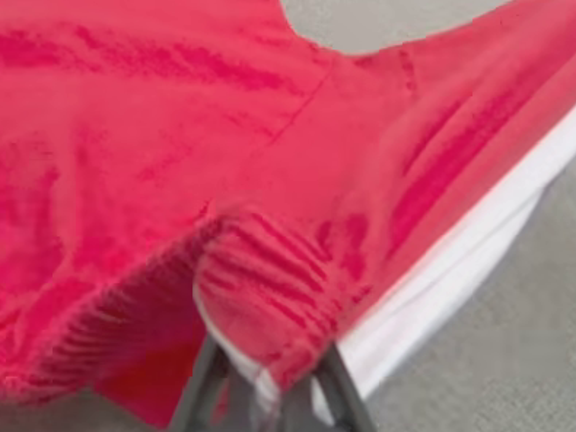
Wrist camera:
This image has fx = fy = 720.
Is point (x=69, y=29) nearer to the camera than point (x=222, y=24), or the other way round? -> point (x=69, y=29)
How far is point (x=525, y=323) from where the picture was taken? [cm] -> 27.7
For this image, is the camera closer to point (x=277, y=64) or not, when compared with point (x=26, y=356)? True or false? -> False
